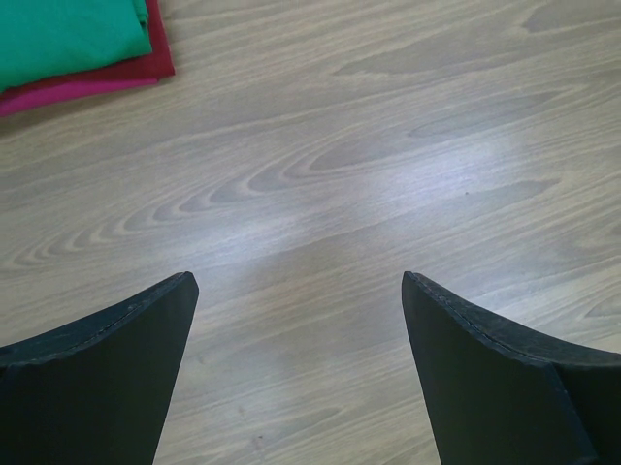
**Question:** Which side edge of the image is the green t-shirt at (50,38) not close to, left or right? Return JSON.
**Answer:** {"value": "right"}

**Question:** If you faced the camera, which of your ears, left or right, would be nearer to the green t-shirt at (50,38)? Return JSON.
**Answer:** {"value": "right"}

**Question:** Suppose the cloth at (147,68) gets bumped rightward in the photo. Does that move it toward the centre? Return JSON.
**Answer:** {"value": "yes"}

**Question:** Suppose a toy car drives from the cloth at (147,68) straight to the photo's left side. Does it have to cross the middle of the photo? Return JSON.
**Answer:** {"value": "no"}

